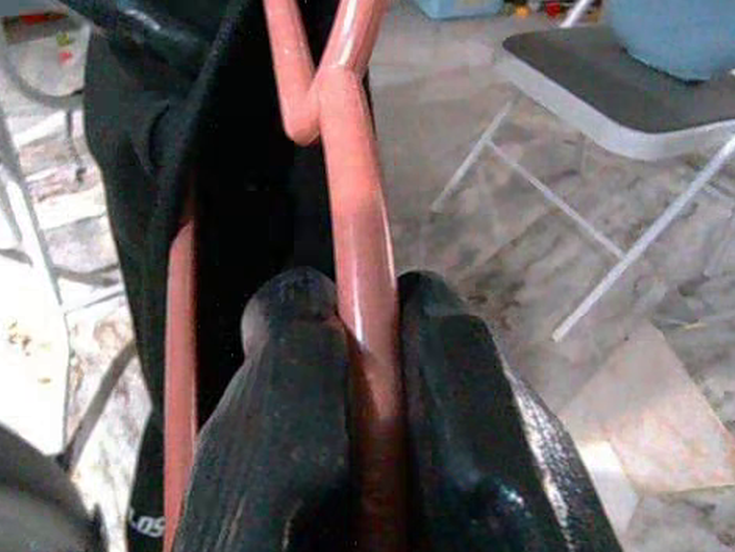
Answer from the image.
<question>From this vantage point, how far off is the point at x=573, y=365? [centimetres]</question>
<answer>~111.2 centimetres.</answer>
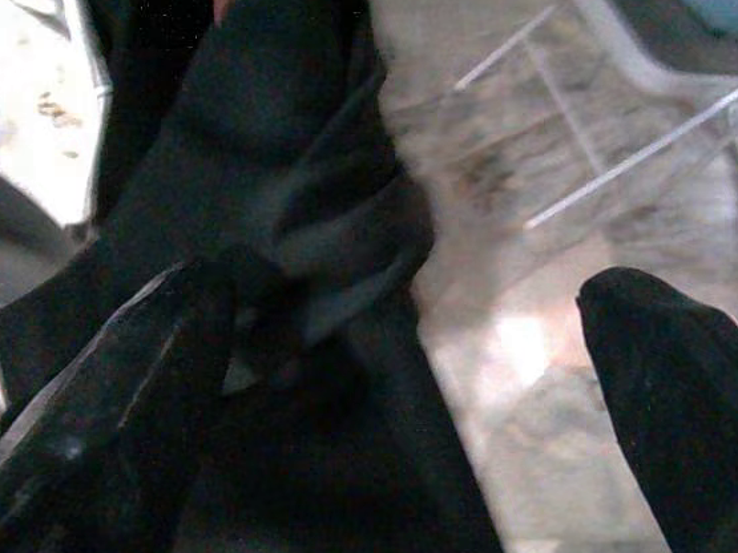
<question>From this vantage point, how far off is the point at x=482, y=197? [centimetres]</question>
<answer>~111.1 centimetres.</answer>
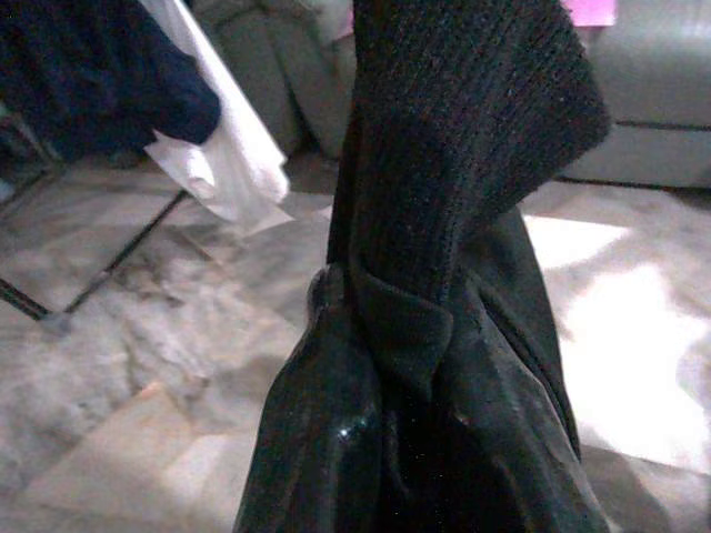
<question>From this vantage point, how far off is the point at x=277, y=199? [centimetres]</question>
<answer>~103.6 centimetres.</answer>
